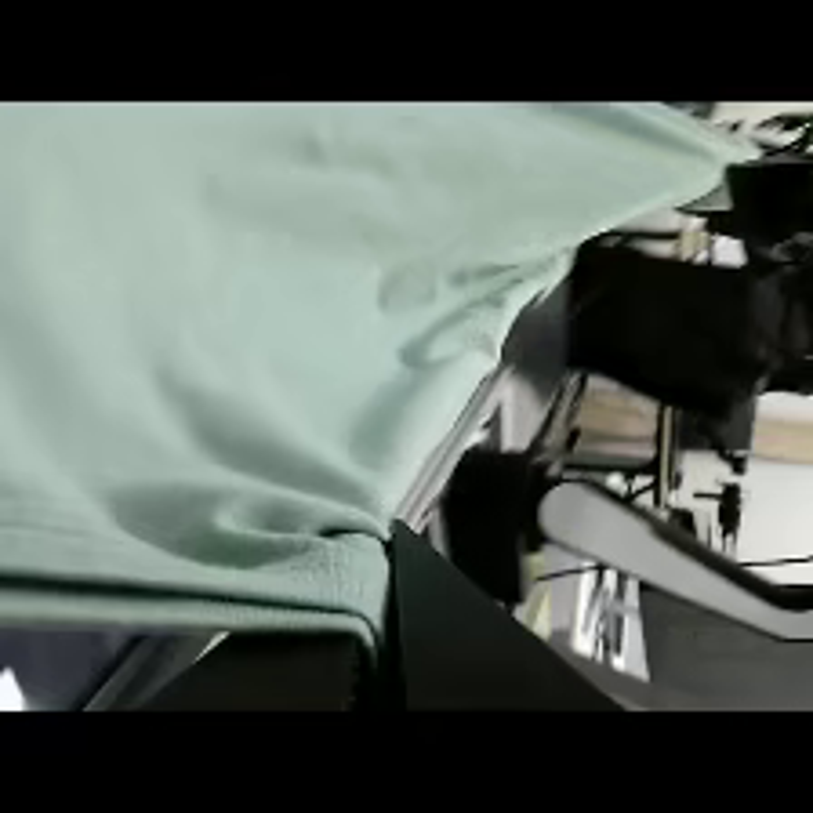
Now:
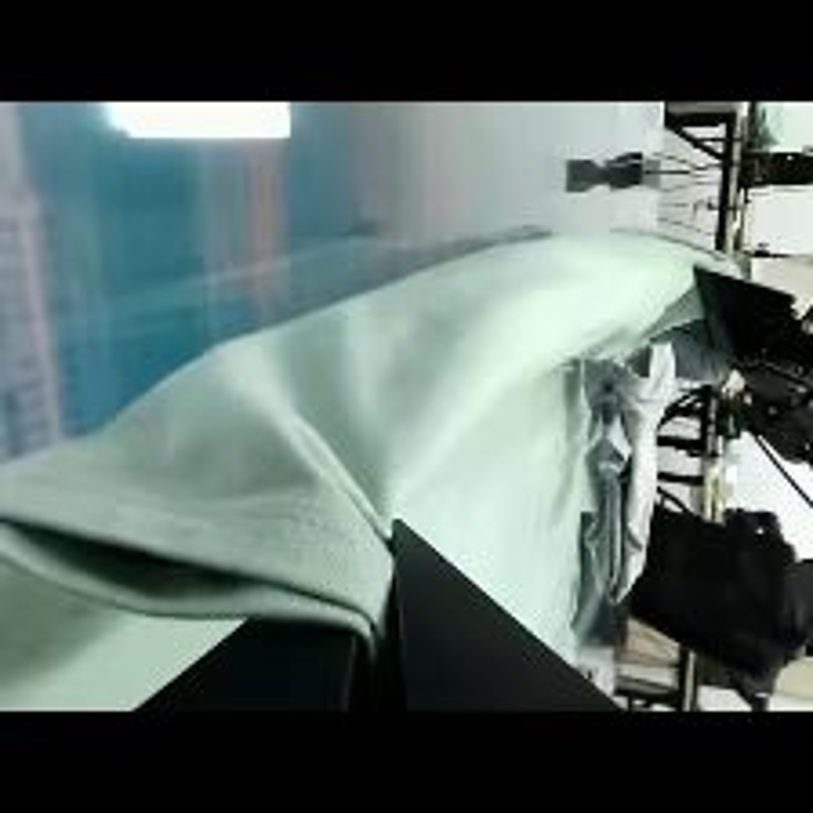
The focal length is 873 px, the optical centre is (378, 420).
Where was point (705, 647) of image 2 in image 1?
[667, 395]
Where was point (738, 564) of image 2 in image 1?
[695, 307]
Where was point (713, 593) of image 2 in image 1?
[671, 339]
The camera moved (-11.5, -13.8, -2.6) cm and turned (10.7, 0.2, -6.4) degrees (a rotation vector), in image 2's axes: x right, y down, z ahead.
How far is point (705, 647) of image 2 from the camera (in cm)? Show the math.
Same point in image 1: (667, 395)
Lens distortion: small
Corrected for the turn = (667, 395) rotated by (-10.7, -0.2, 6.4) degrees = (660, 592)
Shift in y = 592 − 647 = -55 px
Pixels from centre = 592 − 420 = 172 px
Depth = (focal length × move down − pixels from centre × move ahead) ÷ shift = (873 × (-13.8) − 172 × (-2.6)) ÷ (-55) = (-12047.4 − (-447.2)) ÷ (-55) = -11600.2 ÷ (-55) = 210.9 cm
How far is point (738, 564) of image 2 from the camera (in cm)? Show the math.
Same point in image 1: (695, 307)
Lens distortion: small
Corrected for the turn = (695, 307) rotated by (-10.7, -0.2, 6.4) degrees = (692, 506)
Shift in y = 506 − 564 = -58 px
Pixels from centre = 506 − 420 = 86 px
Depth = (focal length × move down − pixels from centre × move ahead) ÷ shift = (873 × (-13.8) − 86 × (-2.6)) ÷ (-58) = (-12047.4 − (-223.6)) ÷ (-58) = -11823.8 ÷ (-58) = 203.9 cm
